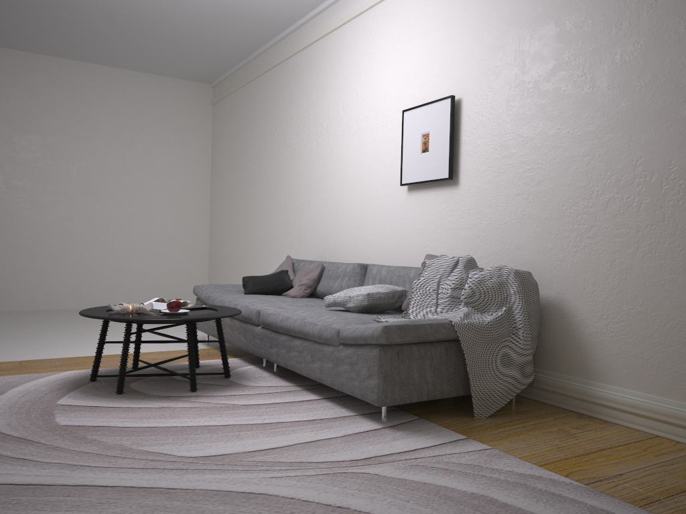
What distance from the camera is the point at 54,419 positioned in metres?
2.78

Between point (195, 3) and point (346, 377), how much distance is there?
4.39m

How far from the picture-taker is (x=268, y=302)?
4327 mm

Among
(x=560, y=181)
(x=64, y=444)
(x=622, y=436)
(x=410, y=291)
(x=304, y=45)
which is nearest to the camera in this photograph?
(x=64, y=444)

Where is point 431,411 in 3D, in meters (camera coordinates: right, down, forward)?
(0.34, 0.81, 3.14)

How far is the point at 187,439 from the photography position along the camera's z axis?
254 cm

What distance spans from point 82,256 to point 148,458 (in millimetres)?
6211

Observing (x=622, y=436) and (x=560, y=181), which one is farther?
(x=560, y=181)

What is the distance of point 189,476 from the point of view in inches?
84.0

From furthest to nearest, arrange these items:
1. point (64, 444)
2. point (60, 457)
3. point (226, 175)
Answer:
point (226, 175) → point (64, 444) → point (60, 457)

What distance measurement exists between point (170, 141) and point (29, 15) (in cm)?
245

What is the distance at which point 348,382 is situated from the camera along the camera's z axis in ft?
9.88

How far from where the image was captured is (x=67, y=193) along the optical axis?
7641 mm

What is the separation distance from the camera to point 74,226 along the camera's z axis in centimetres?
769

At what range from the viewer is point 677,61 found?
9.11ft

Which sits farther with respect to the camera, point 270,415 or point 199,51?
point 199,51

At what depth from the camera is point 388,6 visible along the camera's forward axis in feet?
15.8

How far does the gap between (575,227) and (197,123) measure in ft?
21.7

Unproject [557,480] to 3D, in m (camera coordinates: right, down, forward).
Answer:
(0.70, 0.82, 2.18)

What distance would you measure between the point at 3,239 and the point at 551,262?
6.74m

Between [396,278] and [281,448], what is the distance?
72.1 inches

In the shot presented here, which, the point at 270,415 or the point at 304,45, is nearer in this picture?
the point at 270,415

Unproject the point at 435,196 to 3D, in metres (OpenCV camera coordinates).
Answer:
(0.49, -0.44, 4.27)
